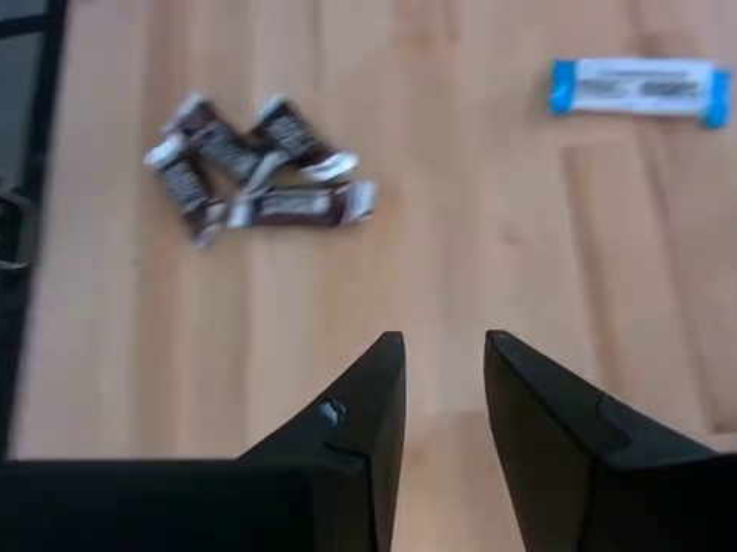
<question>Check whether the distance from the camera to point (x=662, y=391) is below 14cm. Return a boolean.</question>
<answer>false</answer>
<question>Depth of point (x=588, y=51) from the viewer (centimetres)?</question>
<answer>around 27.7cm</answer>
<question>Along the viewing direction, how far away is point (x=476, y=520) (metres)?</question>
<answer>around 0.229m</answer>
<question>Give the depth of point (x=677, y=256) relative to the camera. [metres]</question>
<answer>around 0.238m</answer>
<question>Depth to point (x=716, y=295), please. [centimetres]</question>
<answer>around 22.9cm</answer>
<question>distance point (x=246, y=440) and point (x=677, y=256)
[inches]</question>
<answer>around 9.4in</answer>
